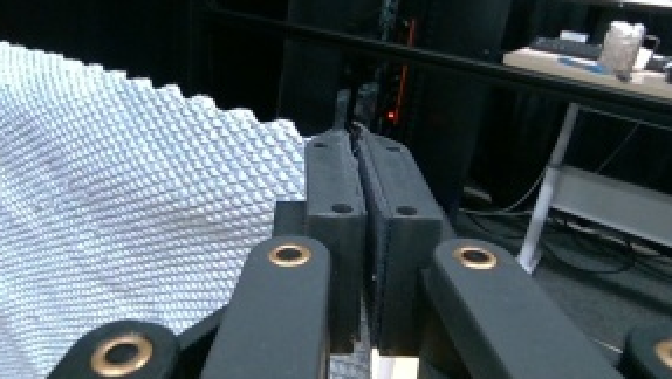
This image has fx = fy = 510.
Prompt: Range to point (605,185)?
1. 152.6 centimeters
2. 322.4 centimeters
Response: 1

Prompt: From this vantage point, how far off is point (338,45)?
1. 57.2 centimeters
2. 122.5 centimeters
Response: 2

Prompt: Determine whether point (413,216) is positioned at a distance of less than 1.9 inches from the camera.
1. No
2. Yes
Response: 1

